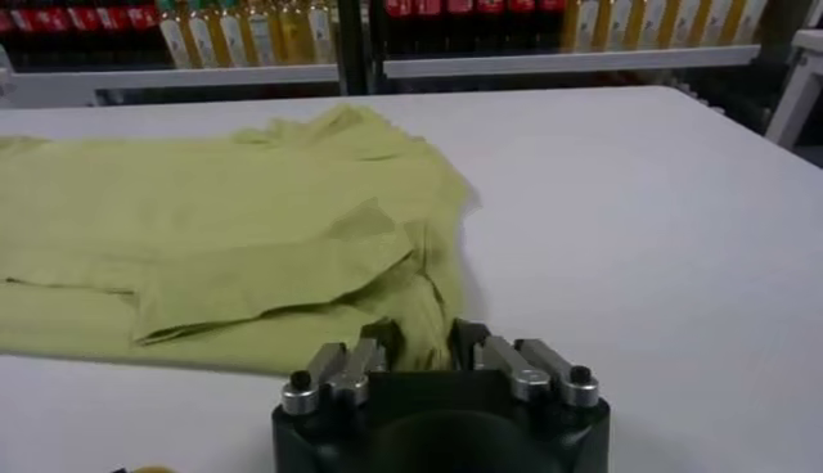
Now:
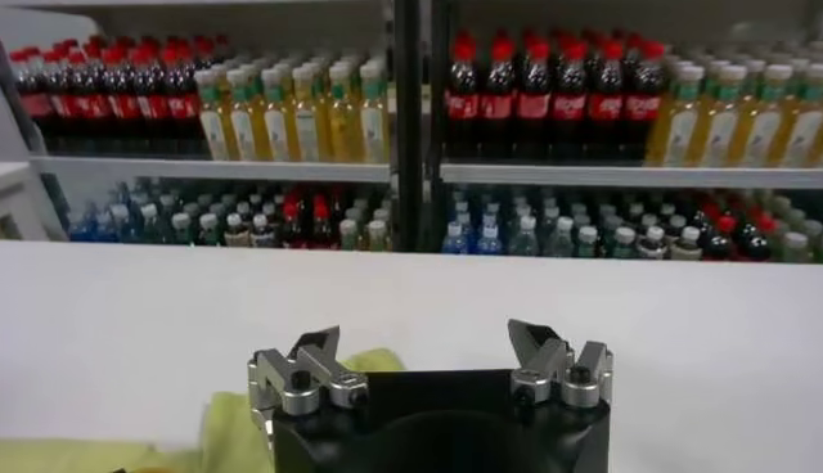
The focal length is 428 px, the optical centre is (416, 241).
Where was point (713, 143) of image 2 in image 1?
[613, 29]
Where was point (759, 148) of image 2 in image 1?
[650, 32]
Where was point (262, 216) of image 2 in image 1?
hidden
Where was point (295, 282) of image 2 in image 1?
[257, 115]
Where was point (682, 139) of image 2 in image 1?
[587, 26]
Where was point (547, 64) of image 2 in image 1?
out of view
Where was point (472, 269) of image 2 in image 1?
[389, 102]
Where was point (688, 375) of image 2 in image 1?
[517, 138]
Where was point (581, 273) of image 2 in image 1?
[467, 99]
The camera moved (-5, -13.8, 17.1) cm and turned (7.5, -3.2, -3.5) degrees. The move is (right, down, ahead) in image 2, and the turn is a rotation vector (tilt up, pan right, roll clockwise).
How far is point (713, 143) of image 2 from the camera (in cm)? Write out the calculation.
Same point in image 1: (613, 29)
Lens distortion: small
Without the rotation = (613, 29) rotated by (-7.5, 3.2, 3.5) degrees = (642, 103)
Parallax in x = 642 - 713 = -71 px
Pixels from centre = 642 - 416 = 226 px
Depth = (focal length × move right - pixels from centre × move ahead) / parallax = (428 × (-5) - 226 × 17.1) / (-71) = (-2140 - 3864.6) / (-71) = -6004.6 / (-71) = 84.6 cm
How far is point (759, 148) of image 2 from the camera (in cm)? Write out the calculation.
Same point in image 1: (650, 32)
Lens distortion: small
Without the rotation = (650, 32) rotated by (-7.5, 3.2, 3.5) degrees = (679, 107)
Parallax in x = 679 - 759 = -80 px
Pixels from centre = 679 - 416 = 263 px
Depth = (focal length × move right - pixels from centre × move ahead) / parallax = (428 × (-5) - 263 × 17.1) / (-80) = (-2140 - 4497.3) / (-80) = -6637.3 / (-80) = 83.0 cm
